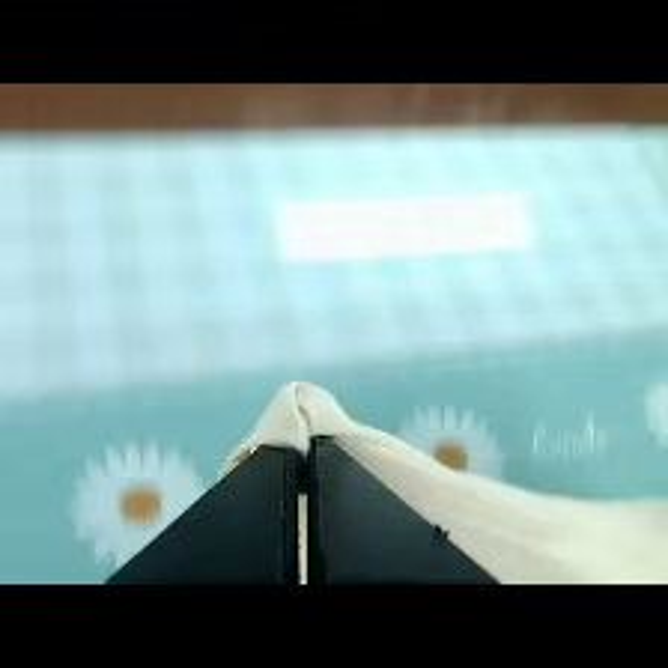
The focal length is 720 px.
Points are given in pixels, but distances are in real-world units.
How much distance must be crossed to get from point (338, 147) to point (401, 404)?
0.385 meters

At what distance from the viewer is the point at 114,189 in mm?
844

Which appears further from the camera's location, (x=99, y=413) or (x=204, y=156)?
(x=204, y=156)

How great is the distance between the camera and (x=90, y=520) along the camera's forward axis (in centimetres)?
62.9

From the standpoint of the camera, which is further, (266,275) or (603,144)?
(603,144)

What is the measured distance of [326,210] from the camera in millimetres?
889

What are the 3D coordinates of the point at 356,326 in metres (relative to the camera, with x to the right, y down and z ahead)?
(0.050, -0.022, 0.803)

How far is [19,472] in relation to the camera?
642mm

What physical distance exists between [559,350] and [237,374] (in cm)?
38.2

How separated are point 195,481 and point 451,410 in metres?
0.283

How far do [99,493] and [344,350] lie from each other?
0.294 metres

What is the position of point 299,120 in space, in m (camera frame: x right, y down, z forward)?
(-0.016, -0.304, 0.968)

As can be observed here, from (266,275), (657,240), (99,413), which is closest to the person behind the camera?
(99,413)

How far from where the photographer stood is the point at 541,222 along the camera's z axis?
951 mm

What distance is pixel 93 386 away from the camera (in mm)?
702

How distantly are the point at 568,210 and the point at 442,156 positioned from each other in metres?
0.185

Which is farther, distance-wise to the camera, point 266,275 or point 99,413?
point 266,275

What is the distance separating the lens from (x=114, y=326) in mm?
744

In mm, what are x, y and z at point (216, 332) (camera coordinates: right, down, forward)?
(-101, -14, 763)

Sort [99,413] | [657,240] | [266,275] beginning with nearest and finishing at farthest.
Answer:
[99,413] → [266,275] → [657,240]

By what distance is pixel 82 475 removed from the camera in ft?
2.133

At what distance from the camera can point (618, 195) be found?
1010 millimetres

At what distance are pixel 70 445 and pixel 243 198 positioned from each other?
0.373m
